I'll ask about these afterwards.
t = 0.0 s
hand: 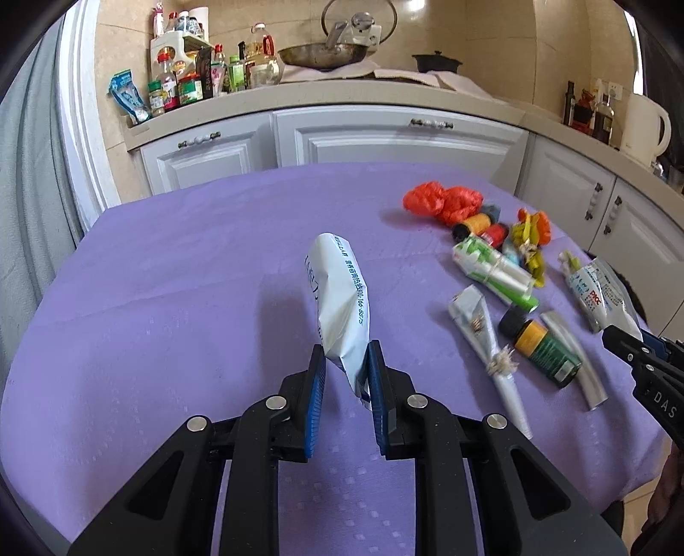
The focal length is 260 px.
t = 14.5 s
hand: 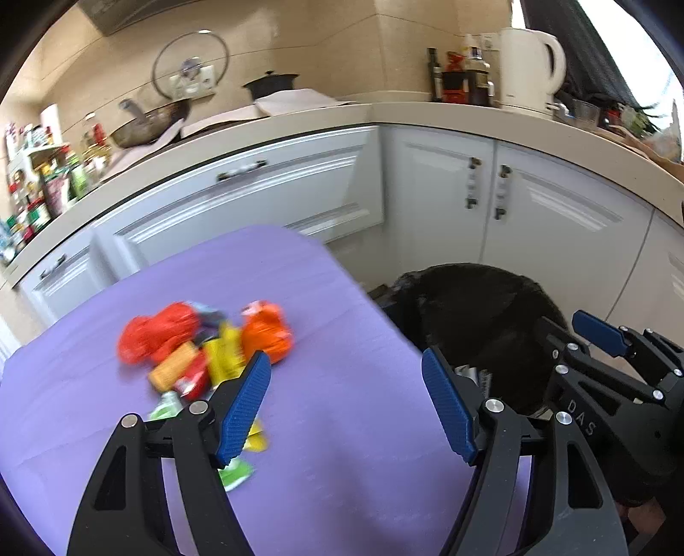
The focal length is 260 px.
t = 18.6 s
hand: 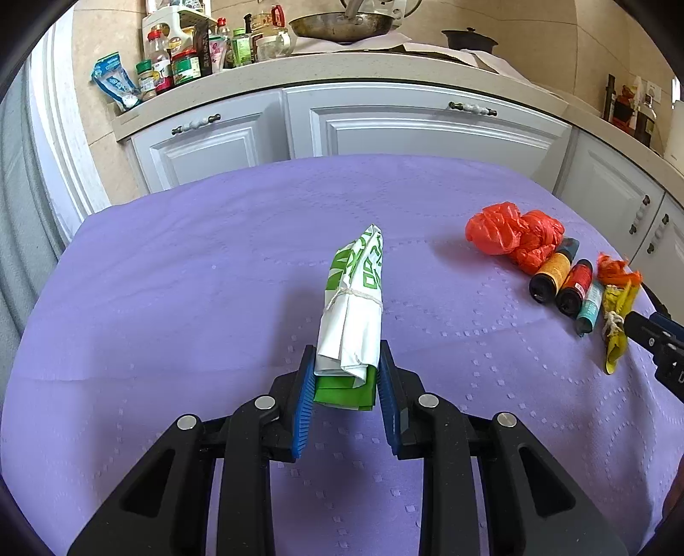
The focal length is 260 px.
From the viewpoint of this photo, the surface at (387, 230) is 216 mm away.
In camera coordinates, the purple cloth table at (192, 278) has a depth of 185 mm.
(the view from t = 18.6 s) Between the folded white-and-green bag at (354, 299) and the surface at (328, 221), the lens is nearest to the folded white-and-green bag at (354, 299).
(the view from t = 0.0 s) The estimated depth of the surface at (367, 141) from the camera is 580 mm.
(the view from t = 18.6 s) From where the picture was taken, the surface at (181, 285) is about 181 mm away.
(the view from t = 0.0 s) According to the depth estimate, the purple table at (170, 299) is 194 mm from the camera.
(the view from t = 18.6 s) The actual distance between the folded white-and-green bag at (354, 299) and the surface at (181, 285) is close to 151 mm.
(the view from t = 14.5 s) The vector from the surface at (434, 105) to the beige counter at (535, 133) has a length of 241 mm.
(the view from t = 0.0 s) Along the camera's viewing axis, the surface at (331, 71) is 623 mm out.
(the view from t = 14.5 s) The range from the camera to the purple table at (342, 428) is 151 mm.
